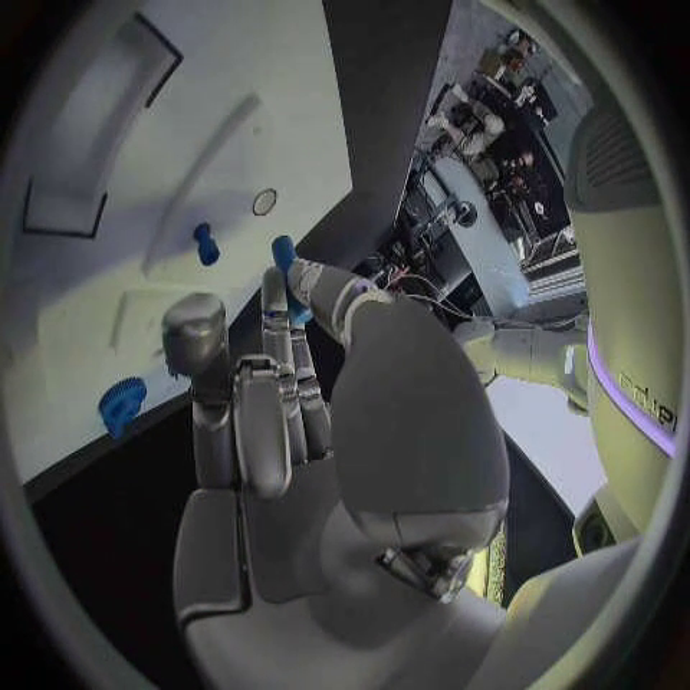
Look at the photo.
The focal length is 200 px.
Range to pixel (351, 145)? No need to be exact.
It's about 15 cm away.
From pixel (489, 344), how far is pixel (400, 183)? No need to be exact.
34 cm
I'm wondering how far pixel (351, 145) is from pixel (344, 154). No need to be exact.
1 cm or so.
